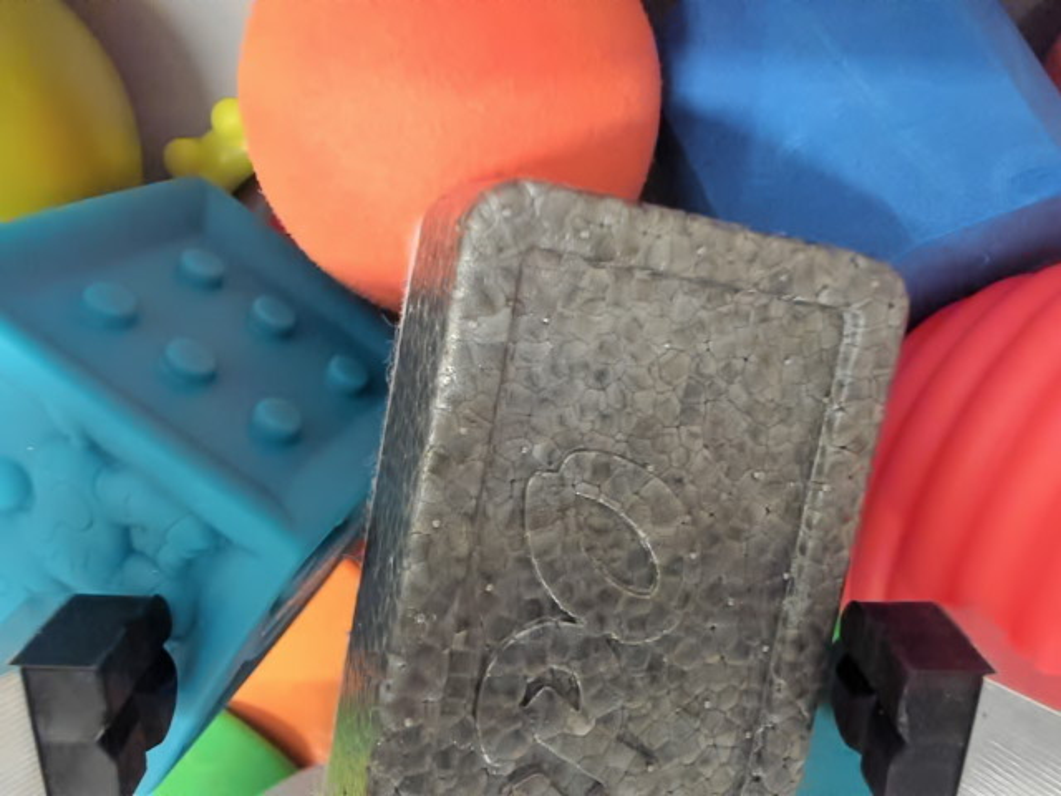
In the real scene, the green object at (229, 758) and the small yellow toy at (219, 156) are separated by 12 centimetres, point to point.
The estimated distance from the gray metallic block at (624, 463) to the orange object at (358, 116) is 5 centimetres.
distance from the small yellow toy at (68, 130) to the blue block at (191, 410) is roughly 5 centimetres
